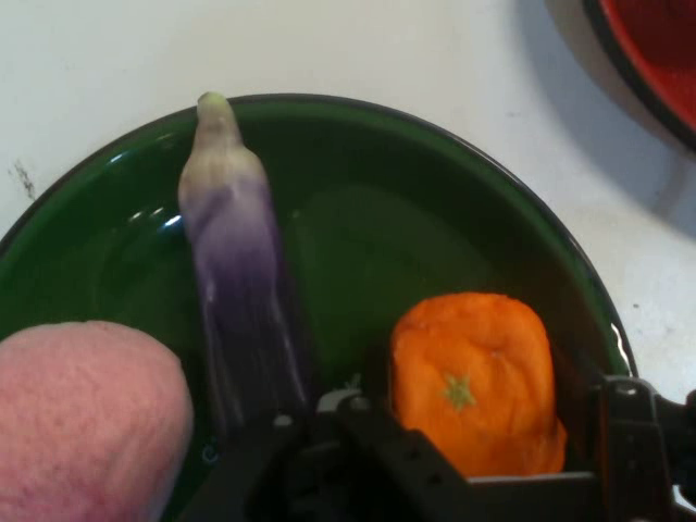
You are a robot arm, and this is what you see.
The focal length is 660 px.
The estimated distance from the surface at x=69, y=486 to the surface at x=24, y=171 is 13 cm.
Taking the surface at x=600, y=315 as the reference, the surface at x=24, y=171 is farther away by 4 cm.
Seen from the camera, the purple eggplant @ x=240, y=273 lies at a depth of 21 cm.
